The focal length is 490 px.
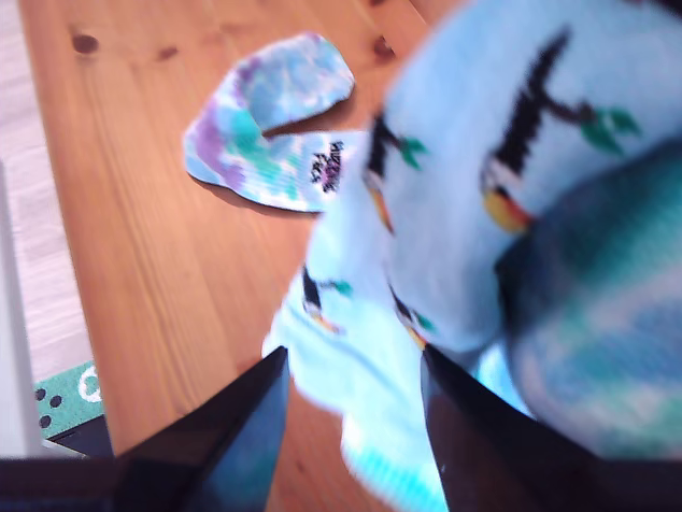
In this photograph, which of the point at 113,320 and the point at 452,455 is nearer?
the point at 452,455

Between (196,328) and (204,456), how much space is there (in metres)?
0.27

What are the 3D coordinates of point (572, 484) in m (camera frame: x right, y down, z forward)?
(0.029, 0.028, 0.060)

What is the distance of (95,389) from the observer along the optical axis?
1.00m

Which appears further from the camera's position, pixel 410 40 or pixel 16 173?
pixel 16 173

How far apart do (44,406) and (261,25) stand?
0.89 m

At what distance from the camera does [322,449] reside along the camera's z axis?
303mm

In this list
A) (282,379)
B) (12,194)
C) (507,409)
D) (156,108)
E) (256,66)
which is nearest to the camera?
(507,409)

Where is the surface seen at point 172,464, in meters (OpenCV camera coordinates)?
(-0.023, 0.029, 0.067)

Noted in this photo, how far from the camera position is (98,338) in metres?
0.34

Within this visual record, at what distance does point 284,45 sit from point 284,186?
11.8 centimetres

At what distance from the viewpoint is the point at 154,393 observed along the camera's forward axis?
321 mm

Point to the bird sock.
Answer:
(480, 160)

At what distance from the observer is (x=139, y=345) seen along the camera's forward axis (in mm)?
337

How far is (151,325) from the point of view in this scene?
1.125 ft

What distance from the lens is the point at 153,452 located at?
0.264ft

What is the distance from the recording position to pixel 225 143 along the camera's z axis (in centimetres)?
37.5

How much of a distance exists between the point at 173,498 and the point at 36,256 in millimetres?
1288
